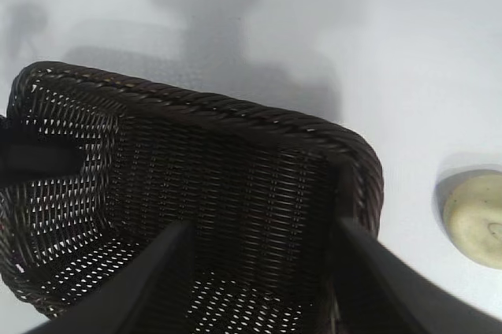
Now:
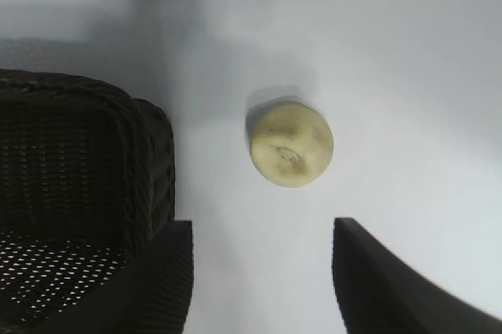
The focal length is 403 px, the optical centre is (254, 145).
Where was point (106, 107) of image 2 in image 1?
[344, 154]
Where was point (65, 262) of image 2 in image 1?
[212, 300]
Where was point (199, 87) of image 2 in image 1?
[388, 142]
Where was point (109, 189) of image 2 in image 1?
[267, 231]
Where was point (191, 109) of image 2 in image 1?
hidden
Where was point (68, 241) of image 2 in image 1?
[212, 277]
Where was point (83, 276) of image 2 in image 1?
[233, 320]
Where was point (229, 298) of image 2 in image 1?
out of view
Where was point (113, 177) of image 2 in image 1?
[274, 219]
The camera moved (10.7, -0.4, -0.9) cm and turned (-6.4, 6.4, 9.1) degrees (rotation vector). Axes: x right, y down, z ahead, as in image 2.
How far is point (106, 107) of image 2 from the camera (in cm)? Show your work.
In image 1: (344, 154)
Lens distortion: small
Without the rotation = (344, 154) rotated by (6.4, -6.4, -9.1) degrees = (295, 99)
Shift in x = 295 − 106 = 189 px
Pixels from centre = 295 − 254 = 41 px
Depth = (focal length × move right − pixels from centre × move ahead) ÷ shift = (403 × 10.7 − 41 × (-0.9)) ÷ 189 = (4312.1 − (-36.9)) ÷ 189 = 4349 ÷ 189 = 23.0 cm
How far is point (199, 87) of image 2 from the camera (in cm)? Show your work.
In image 1: (388, 142)
Lens distortion: small
Without the rotation = (388, 142) rotated by (6.4, -6.4, -9.1) degrees = (335, 80)
Shift in x = 335 − 199 = 136 px
Pixels from centre = 335 − 254 = 81 px
Depth = (focal length × move right − pixels from centre × move ahead) ÷ shift = (403 × 10.7 − 81 × (-0.9)) ÷ 136 = (4312.1 − (-72.9)) ÷ 136 = 4385 ÷ 136 = 32.2 cm
